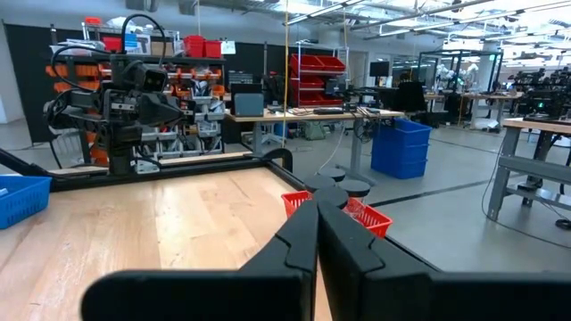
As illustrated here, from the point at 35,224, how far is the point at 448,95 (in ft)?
18.901

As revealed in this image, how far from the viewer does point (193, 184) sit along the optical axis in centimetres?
69.1

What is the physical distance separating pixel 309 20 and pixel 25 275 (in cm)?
541.4

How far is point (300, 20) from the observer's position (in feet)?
16.175

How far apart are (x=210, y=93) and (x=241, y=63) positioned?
2.141 meters

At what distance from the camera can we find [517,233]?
2.066m

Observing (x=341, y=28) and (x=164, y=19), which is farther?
(x=341, y=28)

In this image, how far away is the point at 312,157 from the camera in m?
3.701

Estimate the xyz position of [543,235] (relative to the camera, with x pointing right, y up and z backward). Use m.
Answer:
(1.819, -0.515, -2.042)

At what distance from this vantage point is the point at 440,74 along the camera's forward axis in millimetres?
5142

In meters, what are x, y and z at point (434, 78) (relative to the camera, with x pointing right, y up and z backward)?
(2.620, 1.510, -5.147)

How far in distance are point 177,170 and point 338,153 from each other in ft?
10.665

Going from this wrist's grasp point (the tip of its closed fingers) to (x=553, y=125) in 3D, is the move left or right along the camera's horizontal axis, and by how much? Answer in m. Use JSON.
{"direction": "right", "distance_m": 1.647}

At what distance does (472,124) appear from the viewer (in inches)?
210.13

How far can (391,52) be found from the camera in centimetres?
515.1

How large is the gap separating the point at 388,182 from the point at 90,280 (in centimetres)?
297.8

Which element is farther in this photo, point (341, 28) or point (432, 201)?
point (341, 28)

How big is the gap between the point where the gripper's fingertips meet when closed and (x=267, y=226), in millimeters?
406

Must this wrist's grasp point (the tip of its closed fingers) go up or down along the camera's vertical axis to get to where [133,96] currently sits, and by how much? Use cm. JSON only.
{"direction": "up", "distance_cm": 14.8}

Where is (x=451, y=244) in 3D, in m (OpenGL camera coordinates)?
(1.095, -0.542, -1.917)

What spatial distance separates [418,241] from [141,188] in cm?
184.8

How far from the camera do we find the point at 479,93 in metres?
4.980

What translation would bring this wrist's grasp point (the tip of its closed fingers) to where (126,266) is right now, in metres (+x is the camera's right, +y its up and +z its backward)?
(-0.227, -0.121, -0.281)

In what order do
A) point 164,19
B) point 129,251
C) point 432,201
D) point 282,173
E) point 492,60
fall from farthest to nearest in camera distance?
point 492,60, point 164,19, point 432,201, point 282,173, point 129,251

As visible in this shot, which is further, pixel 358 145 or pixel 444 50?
pixel 444 50

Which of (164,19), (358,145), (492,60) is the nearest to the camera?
(358,145)

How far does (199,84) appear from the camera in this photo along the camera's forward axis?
2.188m
